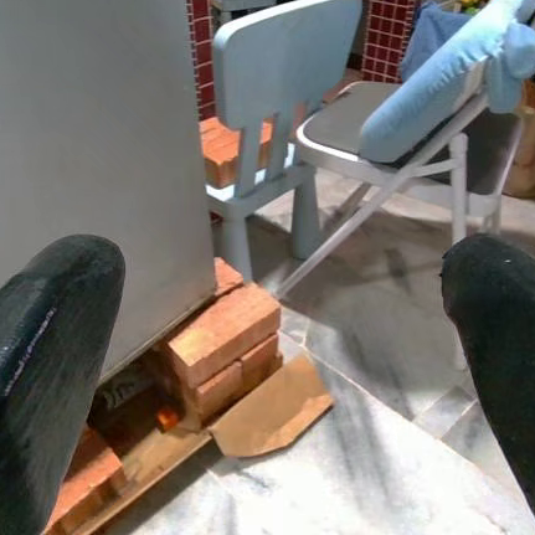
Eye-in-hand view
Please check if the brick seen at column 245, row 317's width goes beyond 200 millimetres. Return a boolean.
False
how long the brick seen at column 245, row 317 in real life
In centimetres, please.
21.2 centimetres.
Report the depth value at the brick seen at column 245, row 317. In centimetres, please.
87.3 centimetres.
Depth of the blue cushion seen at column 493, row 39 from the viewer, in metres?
0.654 metres.
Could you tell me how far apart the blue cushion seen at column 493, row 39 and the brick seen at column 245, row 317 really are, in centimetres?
56.5 centimetres.
